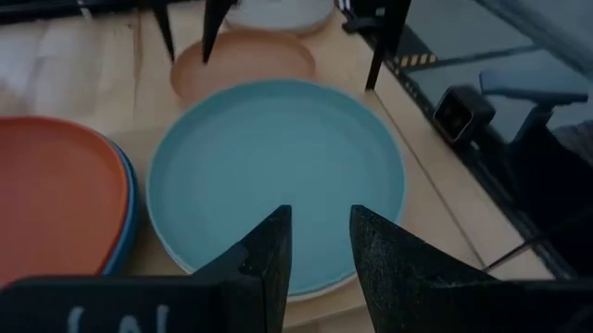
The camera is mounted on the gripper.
### what's the forward distance to the light-blue plate at <278, 166> from the fingertips along the approach axis
In inches, please. No need to be exact.
6 inches

### On which side, left or right, of the fingers is the light-blue plate at <278, 166>?
left

